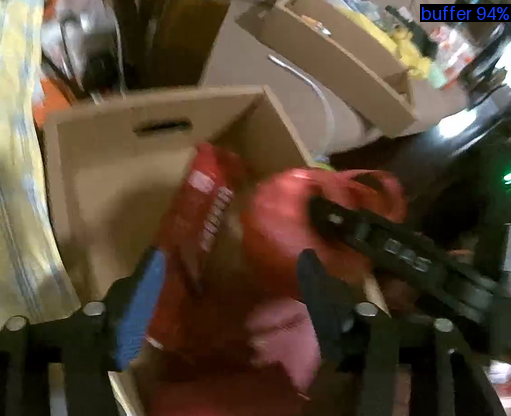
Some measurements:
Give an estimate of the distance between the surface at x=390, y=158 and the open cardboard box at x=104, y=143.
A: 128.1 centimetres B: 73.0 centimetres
A
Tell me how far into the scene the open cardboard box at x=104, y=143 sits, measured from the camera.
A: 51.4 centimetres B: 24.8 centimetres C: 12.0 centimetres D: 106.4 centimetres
B
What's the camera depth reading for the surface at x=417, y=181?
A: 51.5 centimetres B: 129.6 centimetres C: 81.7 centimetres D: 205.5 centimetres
B
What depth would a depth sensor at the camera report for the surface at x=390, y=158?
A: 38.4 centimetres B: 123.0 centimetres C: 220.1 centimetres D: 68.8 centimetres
B
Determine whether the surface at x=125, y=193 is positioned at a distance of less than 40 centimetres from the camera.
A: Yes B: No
A
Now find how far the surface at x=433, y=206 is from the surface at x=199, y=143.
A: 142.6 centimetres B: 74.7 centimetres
A
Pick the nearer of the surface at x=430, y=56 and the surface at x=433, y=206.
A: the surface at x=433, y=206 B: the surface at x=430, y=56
B
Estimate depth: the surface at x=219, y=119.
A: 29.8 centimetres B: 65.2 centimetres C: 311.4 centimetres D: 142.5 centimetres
A
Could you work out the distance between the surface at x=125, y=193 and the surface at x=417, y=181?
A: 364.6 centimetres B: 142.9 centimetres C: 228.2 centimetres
B
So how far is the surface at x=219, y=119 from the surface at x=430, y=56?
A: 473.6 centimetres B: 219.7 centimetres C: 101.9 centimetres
C
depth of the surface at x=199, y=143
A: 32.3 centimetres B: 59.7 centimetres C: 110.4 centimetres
A
